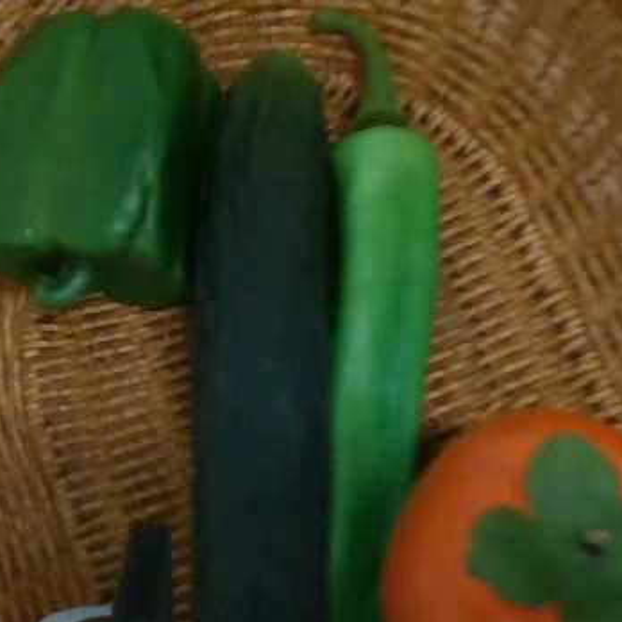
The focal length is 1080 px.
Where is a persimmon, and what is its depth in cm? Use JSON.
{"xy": [551, 554], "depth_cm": 23.6}
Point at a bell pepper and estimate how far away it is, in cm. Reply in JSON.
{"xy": [84, 152], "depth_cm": 29.2}
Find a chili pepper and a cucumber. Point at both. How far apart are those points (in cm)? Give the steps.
Chili pepper: at (383, 356), depth ≈ 29.3 cm
Cucumber: at (265, 356), depth ≈ 27.7 cm
Offset across the image ≈ 3.3 cm
Depth offset = 29.3 - 27.7 = 1.6 cm
Straight-line distance = sqrt(offset across the image^2 + depth offset^2) = sqrt(3.3^2 + 1.6^2) = 3.7 cm
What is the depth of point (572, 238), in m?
0.31
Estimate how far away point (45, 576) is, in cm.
33.5
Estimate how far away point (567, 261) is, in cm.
31.0
